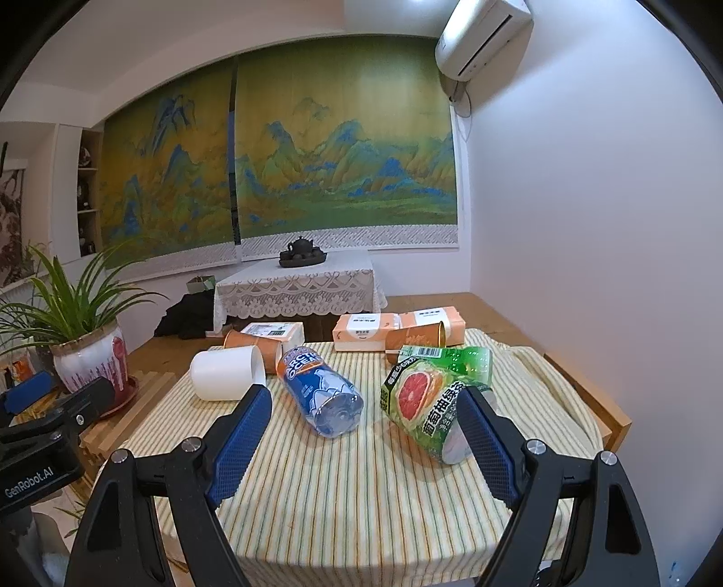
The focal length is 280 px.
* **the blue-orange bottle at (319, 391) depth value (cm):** 28
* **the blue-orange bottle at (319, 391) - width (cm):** 6
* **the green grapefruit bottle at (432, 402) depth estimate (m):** 0.23
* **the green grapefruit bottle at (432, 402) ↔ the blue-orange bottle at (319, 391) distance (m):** 0.12
